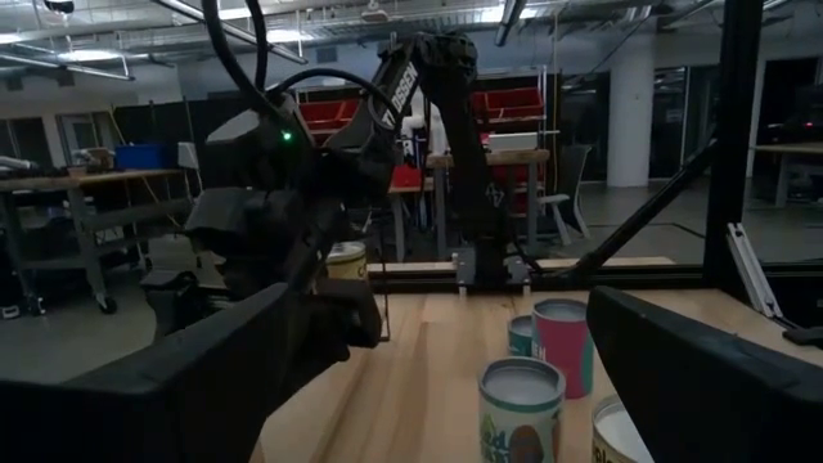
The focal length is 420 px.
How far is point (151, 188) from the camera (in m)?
3.66
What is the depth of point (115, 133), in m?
4.74
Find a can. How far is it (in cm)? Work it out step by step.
Position in the image: (521, 385)
Edges: (480, 409), (560, 409)
Size in the image = 560 − 480 = 80 px
Physical size ≈ 5.5 cm
Distance from the camera = focal length × physical size / size in the image = 420 × 5.5 / 80 = 28.9 cm
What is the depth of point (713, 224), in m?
0.65
